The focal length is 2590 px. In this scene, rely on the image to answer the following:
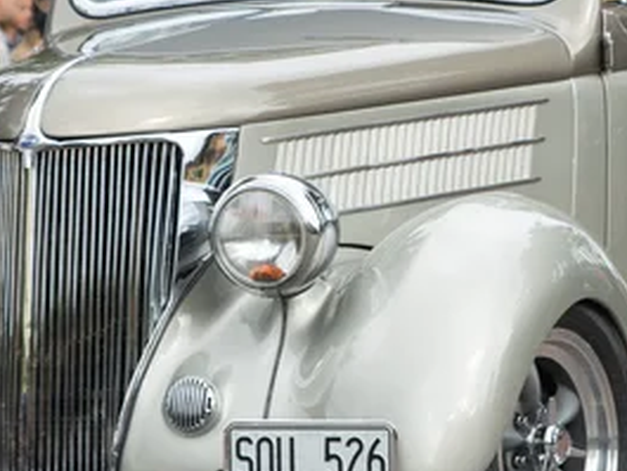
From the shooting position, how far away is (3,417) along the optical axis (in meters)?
6.03

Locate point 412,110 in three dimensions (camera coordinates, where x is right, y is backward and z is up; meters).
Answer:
(0.24, -6.39, 0.31)

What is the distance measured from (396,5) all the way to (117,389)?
1.57 meters

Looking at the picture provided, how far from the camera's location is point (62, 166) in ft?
19.9

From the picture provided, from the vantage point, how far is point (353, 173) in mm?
6319

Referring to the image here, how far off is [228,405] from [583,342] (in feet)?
3.02

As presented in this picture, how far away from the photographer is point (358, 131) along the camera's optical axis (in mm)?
6315

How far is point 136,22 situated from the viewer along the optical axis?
727cm

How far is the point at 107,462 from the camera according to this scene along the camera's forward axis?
5926 mm

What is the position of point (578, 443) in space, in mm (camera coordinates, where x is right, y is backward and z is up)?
(644, -6304, -506)

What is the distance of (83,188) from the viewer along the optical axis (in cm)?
604

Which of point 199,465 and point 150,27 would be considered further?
point 150,27

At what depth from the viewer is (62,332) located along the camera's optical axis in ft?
19.7

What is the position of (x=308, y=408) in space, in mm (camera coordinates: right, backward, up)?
(-11, -5769, -384)

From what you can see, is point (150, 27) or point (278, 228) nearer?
point (278, 228)

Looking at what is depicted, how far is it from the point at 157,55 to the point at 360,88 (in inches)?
20.1

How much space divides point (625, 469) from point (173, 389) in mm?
1180

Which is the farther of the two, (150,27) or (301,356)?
(150,27)

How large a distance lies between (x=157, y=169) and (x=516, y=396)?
99 cm

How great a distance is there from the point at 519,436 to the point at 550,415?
0.14 meters

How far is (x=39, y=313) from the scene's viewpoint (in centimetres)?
603
